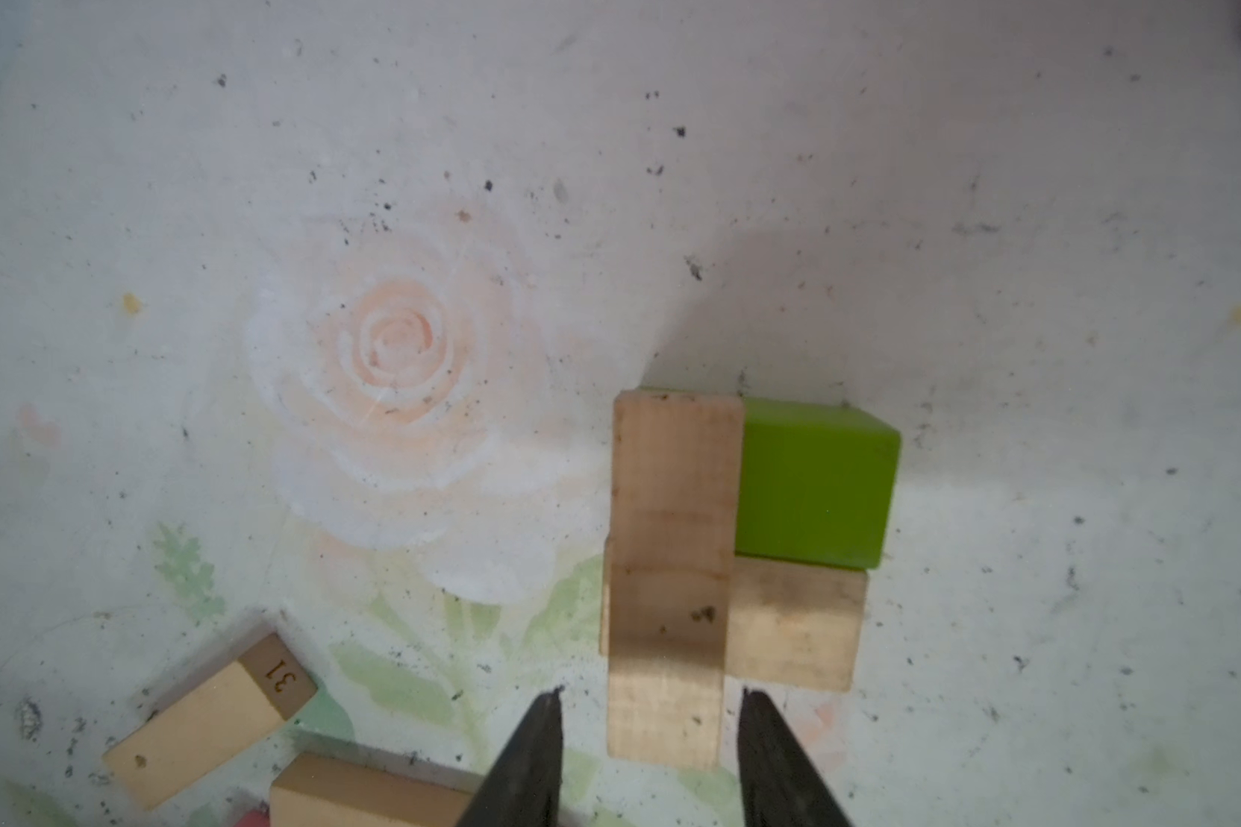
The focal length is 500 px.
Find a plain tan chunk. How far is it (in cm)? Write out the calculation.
Pixel: (254, 696)
Edge pixels: (188, 693), (233, 756)
Apparent size = sqrt((233 - 188)**2 + (756 - 693)**2) = 77 px
Actual size ~ 2.4 cm
Distance from the camera = focal length * actual size / apparent size = 500 * 2.4 / 77 = 15.6 cm
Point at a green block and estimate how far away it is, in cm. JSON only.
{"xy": [821, 453], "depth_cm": 10.6}
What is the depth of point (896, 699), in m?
0.148
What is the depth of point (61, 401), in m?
0.163
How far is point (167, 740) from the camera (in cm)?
16.8
